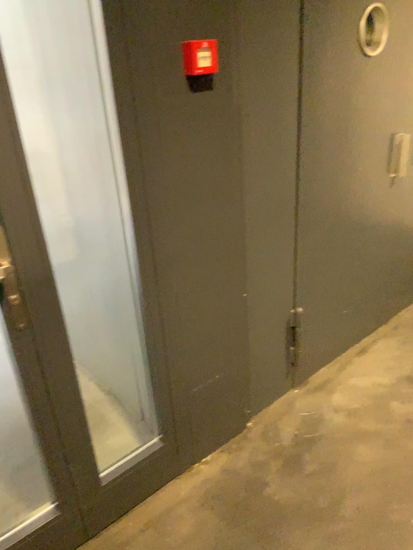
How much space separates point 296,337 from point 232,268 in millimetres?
661

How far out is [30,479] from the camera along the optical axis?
6.04 ft

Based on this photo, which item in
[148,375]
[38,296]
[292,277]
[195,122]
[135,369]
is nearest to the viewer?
[38,296]

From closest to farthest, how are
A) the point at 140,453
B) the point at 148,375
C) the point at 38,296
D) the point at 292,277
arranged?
the point at 38,296 → the point at 148,375 → the point at 140,453 → the point at 292,277

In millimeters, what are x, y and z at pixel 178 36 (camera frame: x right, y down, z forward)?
(-75, -646, 1267)

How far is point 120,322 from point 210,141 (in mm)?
822

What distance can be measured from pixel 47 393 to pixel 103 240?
624 mm

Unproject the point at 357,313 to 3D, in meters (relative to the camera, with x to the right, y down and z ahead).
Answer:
(0.84, 0.25, 2.54)

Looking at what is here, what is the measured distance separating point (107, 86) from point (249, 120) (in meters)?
0.57

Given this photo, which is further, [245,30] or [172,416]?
[172,416]

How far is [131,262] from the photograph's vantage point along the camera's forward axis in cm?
140

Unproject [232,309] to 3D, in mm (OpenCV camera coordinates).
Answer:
(105, 158, 1783)

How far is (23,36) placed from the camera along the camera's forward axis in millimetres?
1719

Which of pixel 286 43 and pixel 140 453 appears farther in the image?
pixel 140 453

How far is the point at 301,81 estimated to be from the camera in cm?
169

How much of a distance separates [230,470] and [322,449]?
0.40 metres

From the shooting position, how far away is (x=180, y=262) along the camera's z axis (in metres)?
1.51

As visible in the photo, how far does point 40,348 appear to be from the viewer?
1.26 metres

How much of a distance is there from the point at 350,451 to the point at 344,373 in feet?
1.69

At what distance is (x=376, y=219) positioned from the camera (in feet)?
7.81

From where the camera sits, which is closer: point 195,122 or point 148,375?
point 195,122

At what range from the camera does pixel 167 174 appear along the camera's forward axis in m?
1.37

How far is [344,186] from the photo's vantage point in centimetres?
209
